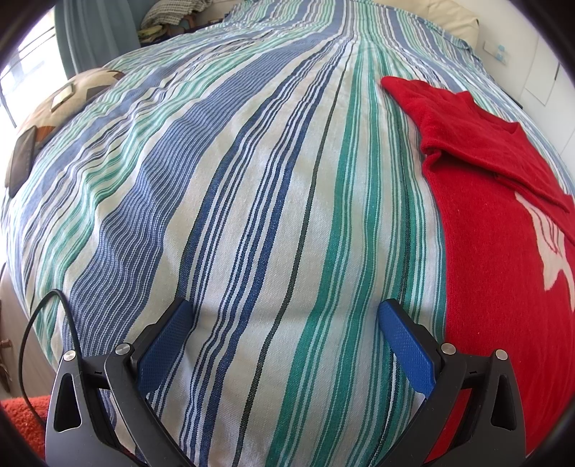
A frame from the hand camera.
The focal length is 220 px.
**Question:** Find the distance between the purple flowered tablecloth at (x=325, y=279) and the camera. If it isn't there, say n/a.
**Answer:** n/a

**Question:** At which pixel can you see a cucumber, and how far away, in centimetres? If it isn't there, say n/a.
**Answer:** n/a

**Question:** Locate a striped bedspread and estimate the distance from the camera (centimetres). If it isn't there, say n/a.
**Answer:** (x=251, y=179), 12.2 centimetres

